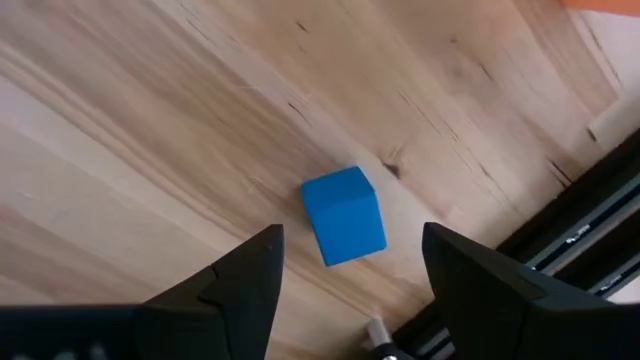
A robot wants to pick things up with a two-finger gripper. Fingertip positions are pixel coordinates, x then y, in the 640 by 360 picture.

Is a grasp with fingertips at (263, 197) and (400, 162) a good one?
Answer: Yes

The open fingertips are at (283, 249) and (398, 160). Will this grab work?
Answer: Yes

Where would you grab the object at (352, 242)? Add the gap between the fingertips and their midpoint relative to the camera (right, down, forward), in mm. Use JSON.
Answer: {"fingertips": [[288, 222], [390, 190]], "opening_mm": 52, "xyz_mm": [6, 12, 159]}

